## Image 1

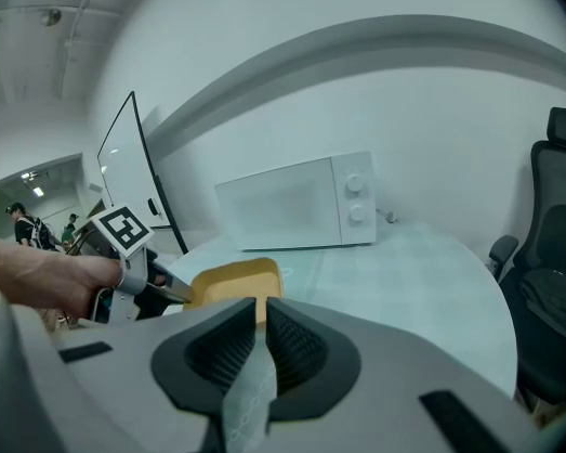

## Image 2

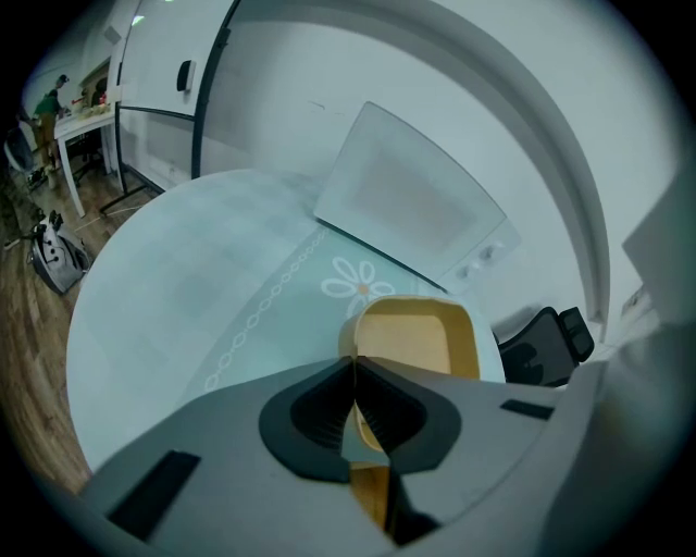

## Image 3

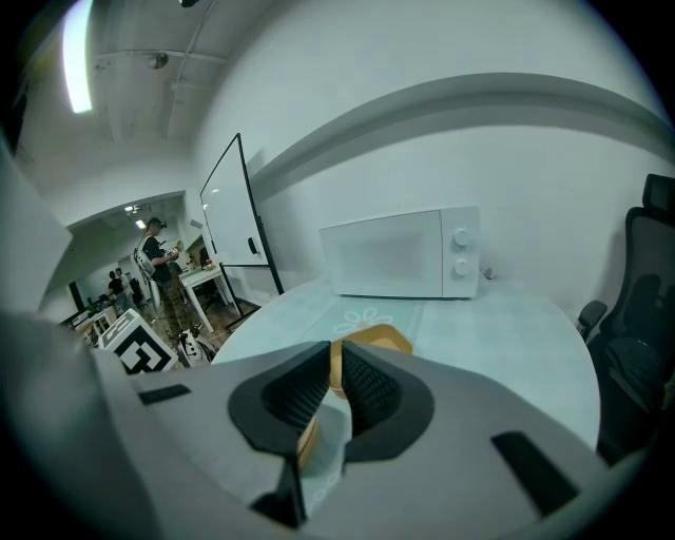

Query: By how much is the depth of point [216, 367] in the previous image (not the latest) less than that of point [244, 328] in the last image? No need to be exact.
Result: 37 cm
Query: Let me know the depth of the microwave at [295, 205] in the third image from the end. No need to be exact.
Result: about 44 cm
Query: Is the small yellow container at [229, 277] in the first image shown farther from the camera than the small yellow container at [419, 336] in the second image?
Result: yes
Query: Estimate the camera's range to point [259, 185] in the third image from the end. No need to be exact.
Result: about 44 cm
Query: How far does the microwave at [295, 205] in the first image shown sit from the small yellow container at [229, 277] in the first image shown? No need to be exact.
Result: about 25 cm
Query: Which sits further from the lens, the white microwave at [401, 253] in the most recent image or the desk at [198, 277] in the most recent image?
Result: the desk
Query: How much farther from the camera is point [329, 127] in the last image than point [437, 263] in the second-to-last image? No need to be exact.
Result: 24 cm
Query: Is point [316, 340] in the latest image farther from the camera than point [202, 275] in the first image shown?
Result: yes
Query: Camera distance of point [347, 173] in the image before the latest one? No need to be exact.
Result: about 27 cm
